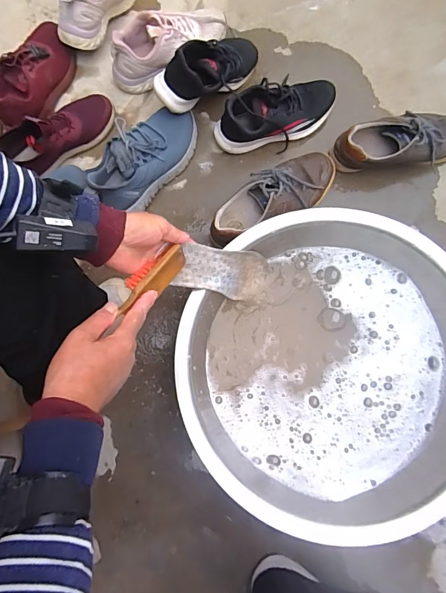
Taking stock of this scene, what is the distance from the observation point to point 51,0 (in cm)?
78.4

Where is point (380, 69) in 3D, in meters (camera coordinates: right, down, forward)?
(0.339, -0.491, 0.771)

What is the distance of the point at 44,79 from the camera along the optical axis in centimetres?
68.0

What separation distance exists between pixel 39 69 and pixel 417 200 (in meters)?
0.77

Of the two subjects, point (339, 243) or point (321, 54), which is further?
point (321, 54)

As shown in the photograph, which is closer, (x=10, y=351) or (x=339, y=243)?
(x=10, y=351)

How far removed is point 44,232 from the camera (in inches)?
13.11

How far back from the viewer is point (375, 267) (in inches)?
25.11

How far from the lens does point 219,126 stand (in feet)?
2.37

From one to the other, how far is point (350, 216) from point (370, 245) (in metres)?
0.08

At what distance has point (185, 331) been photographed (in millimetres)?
564

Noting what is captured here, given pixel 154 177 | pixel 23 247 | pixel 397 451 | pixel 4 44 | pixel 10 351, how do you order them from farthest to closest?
pixel 4 44 > pixel 154 177 > pixel 397 451 > pixel 10 351 > pixel 23 247

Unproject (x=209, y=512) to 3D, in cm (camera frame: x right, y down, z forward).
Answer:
(-2.2, 34.7, 63.3)

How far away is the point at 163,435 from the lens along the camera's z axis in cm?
65.7

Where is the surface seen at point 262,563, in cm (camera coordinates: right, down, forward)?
(6.1, 40.9, 60.9)

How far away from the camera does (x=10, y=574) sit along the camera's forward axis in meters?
0.26

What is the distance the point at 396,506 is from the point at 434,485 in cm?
6.0

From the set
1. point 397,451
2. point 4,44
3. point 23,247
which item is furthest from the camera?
point 4,44

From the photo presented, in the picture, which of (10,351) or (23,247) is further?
(10,351)

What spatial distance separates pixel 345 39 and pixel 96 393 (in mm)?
869

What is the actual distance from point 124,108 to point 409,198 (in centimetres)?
60.8

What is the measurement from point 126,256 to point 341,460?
44.5 cm

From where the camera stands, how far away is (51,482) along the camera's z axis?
11.36 inches
